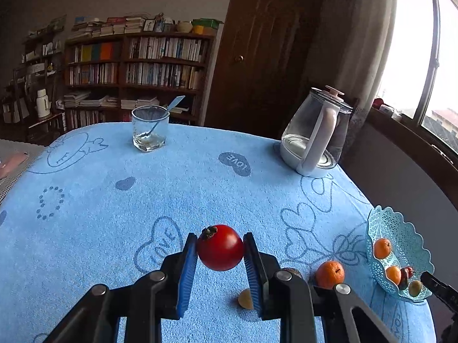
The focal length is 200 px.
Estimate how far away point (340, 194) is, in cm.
39.0
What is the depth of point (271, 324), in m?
0.171
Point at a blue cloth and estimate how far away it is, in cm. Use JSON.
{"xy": [98, 210], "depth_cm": 23.2}
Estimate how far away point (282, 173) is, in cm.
40.4
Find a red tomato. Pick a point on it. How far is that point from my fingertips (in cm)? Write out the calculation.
Where the fingertips would meet: at (219, 239), depth: about 13.1 cm
Red tomato: at (219, 247), depth: about 10.9 cm
Ahead = object depth - fingertip depth = 10.9 - 13.1 = -2.2 cm
Right of the fingertips: about 0.0 cm
Down from the fingertips: about -0.1 cm
Distance = sqrt(ahead^2 + right^2 + down^2) = sqrt((-2.2)^2 + 0.0^2 + (-0.1)^2) = 2.2 cm
